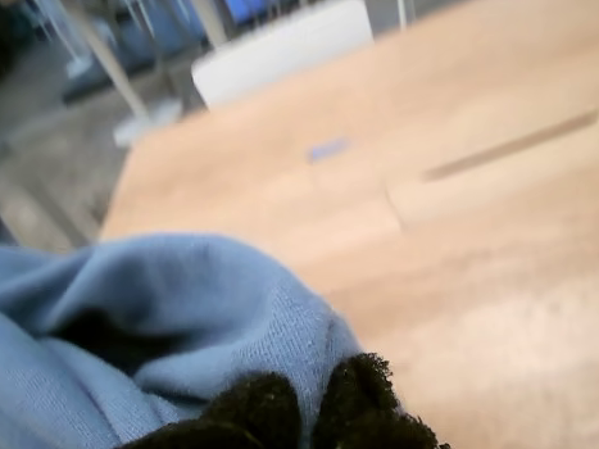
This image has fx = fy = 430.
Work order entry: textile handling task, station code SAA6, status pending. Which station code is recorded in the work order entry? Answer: The recorded station code is SAA6.
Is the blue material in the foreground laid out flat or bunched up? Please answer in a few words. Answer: Bunched up, with folds
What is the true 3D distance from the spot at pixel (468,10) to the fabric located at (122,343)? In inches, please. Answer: Between the spot at pixel (468,10) and the fabric located at (122,343), the distance is 40 inches.
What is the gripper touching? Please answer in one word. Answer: Fabric
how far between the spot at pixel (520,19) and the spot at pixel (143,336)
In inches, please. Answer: The distance of the spot at pixel (520,19) from the spot at pixel (143,336) is about 36 inches.
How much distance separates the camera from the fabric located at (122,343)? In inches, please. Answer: The fabric located at (122,343) lies at roughly 6 inches from the camera.
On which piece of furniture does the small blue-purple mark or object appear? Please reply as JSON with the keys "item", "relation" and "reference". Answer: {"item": "small blue-purple mark or object", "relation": "on", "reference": "wooden table"}
